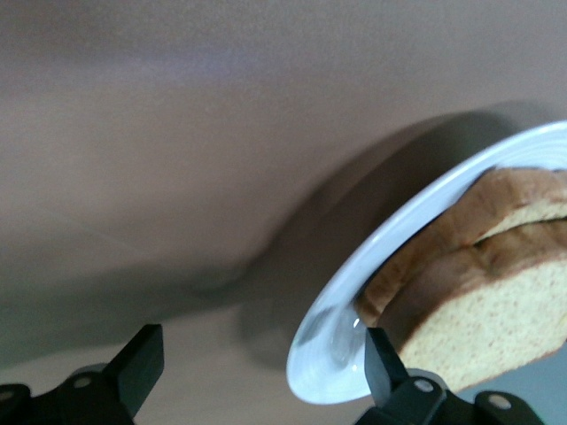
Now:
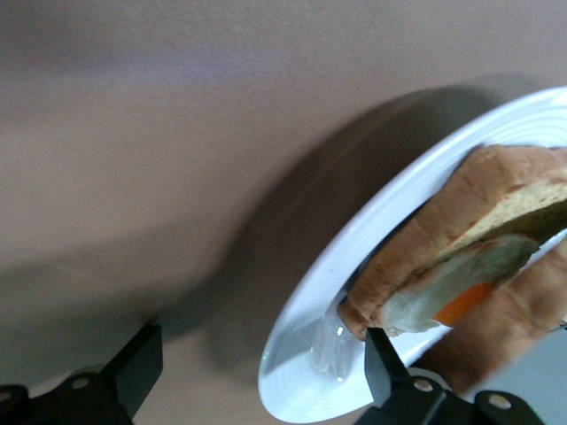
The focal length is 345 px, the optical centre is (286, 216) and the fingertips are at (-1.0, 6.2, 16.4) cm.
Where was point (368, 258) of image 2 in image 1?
[389, 259]
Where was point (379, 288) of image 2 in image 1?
[395, 285]
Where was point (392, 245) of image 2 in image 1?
[410, 249]
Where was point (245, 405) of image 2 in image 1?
[268, 389]
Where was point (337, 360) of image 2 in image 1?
[352, 351]
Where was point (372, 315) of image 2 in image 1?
[386, 309]
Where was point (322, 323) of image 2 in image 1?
[342, 316]
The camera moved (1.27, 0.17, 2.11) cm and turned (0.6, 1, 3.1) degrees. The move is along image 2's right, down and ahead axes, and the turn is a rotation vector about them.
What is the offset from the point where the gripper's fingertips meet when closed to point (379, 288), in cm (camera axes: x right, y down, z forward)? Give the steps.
Same point in image 1: (395, 285)
Lens distortion: small
Corrected for the turn = (395, 285) rotated by (-0.6, -1, -3.1) degrees = (392, 283)
Parallax in x = 392 - 379 = 13 px
Pixels from centre = 392 - 286 = 106 px
Depth = (focal length × move right - pixels from centre × move ahead) / parallax = (345 × 1.27 - 106 × 2.11) / 13 = (438.15 - 223.66) / 13 = 214.49 / 13 = 16.5 cm
Right of the camera = (x - centre x) × depth / focal length = (379 - 286) × 16.5 / 345 = 4.4 cm
Down from the camera = (y - centre y) × depth / focal length = (288 - 216) × 16.5 / 345 = 3.4 cm
From the fingertips = (right, down, depth) - fingertips = (4.4, 3.4, 16.5) - (-1.0, 6.2, 16.4) = (5.4, -2.8, 0.1) cm
Between the fingers? no
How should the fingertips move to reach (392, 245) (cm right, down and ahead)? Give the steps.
Same point in image 1: (410, 249)
Lens distortion: small
Corrected for the turn = (410, 249) rotated by (-0.6, -1, -3.1) degrees = (405, 246)
Parallax in x = 405 - 392 = 13 px
Pixels from centre = 405 - 286 = 119 px
Depth = (focal length × move right - pixels from centre × move ahead) / parallax = (345 × 1.27 - 119 × 2.11) / 13 = (438.15 - 251.09) / 13 = 187.06 / 13 = 14.4 cm
Right of the camera = (x - centre x) × depth / focal length = (392 - 286) × 14.4 / 345 = 4.4 cm
Down from the camera = (y - centre y) × depth / focal length = (245 - 216) × 14.4 / 345 = 1.2 cm
From the fingertips = (right, down, depth) - fingertips = (4.4, 1.2, 14.4) - (-1.0, 6.2, 16.4) = (5.4, -5.0, -2.0) cm
Between the fingers? no
